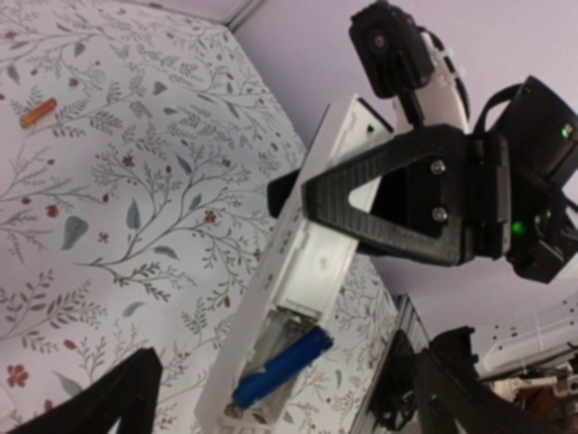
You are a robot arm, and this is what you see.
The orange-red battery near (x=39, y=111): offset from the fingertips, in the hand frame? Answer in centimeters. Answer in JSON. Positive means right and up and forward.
{"right_cm": -22.6, "up_cm": 8.3, "forward_cm": 16.4}
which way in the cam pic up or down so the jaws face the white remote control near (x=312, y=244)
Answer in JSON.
{"value": "up"}
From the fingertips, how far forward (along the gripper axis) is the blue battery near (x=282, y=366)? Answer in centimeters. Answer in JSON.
{"value_cm": 0.6}
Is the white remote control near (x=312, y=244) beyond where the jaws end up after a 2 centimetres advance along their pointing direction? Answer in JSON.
{"value": true}
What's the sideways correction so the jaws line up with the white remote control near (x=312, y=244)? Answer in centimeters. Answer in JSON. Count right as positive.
{"right_cm": 0.9}
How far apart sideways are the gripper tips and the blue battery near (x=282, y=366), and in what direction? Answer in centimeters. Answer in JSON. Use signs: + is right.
{"right_cm": -0.2}
